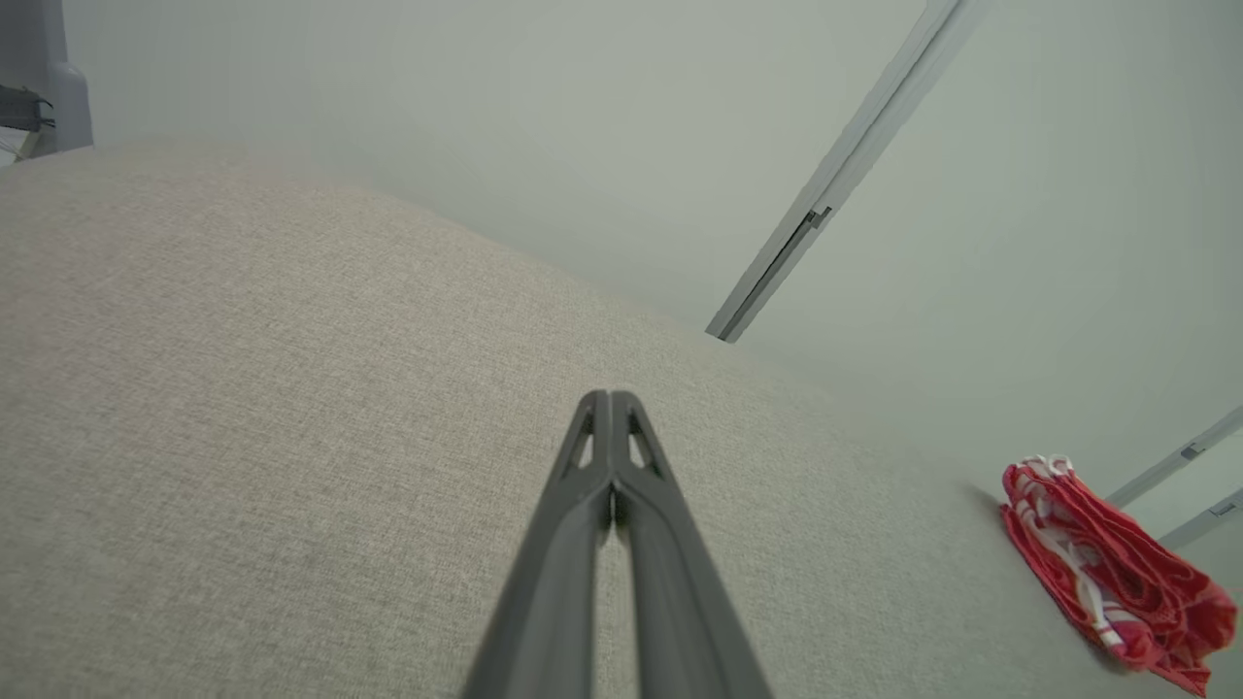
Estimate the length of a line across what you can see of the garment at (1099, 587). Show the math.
Physical size ≈ 9.2 cm
Opposite edges: (1071, 623), (1145, 533)
Size in the image = √((1145 - 1071)² + (623 - 533)²) = 117 px
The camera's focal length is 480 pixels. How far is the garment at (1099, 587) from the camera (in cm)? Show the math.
Distance from the camera = focal length · physical size / size in the image = 480 · 9.2 / 117 = 37.7 cm
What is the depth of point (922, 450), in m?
0.510
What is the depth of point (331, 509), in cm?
18.0
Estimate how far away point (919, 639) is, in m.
0.271
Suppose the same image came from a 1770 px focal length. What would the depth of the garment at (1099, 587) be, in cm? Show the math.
Distance from the camera = focal length · physical size / size in the image = 1770 · 9.2 / 117 = 139.2 cm
